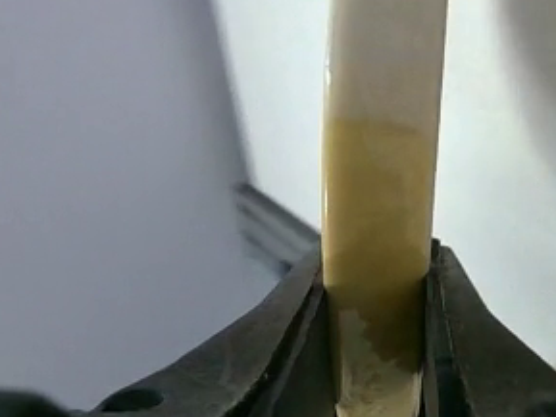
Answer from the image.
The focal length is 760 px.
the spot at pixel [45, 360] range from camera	69.0 centimeters
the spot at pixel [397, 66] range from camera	9.3 centimeters
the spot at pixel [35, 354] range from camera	68.5 centimeters
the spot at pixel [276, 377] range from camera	8.6 centimeters
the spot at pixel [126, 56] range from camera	63.1 centimeters
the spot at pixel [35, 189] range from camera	63.8 centimeters
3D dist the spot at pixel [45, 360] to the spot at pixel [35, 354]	1.0 centimeters
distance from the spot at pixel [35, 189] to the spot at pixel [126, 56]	12.7 centimeters
